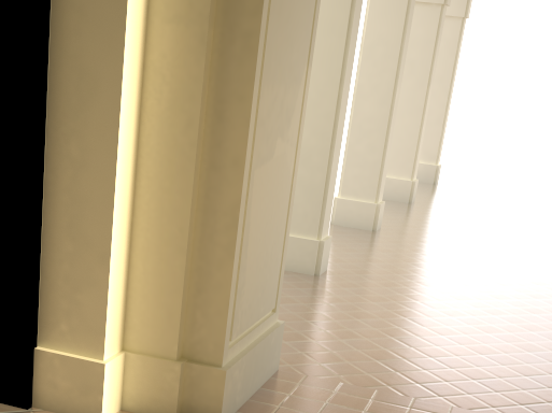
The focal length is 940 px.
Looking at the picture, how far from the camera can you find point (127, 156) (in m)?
6.12

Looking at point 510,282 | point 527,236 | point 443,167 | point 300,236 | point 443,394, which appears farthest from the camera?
point 443,167

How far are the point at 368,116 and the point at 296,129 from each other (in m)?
7.90

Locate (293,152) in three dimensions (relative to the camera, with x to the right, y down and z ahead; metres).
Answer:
(0.12, -0.39, 7.30)

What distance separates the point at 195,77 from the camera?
609 centimetres

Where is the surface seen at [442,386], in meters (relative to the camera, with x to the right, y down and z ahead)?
(1.41, 1.50, 7.90)

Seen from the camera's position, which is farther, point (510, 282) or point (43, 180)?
point (510, 282)

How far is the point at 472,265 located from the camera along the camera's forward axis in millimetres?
13395

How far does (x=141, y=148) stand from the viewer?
20.5 ft

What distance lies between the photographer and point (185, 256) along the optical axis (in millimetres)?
6245

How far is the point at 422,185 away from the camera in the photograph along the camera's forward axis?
2200 cm

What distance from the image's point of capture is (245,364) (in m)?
6.77

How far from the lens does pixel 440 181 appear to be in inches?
917

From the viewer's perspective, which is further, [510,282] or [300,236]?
[510,282]

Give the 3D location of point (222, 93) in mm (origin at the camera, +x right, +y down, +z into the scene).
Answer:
(-342, -692, 6159)

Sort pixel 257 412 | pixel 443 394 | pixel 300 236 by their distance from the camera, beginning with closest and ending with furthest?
pixel 257 412 → pixel 443 394 → pixel 300 236

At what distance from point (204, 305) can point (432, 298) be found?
5.26 m

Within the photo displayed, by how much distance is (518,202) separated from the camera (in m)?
21.0

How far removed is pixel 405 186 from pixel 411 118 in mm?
1250

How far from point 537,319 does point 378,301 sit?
1.79 m

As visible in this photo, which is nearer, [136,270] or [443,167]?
[136,270]

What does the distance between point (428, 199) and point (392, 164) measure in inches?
54.6

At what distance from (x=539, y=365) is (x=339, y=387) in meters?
2.38
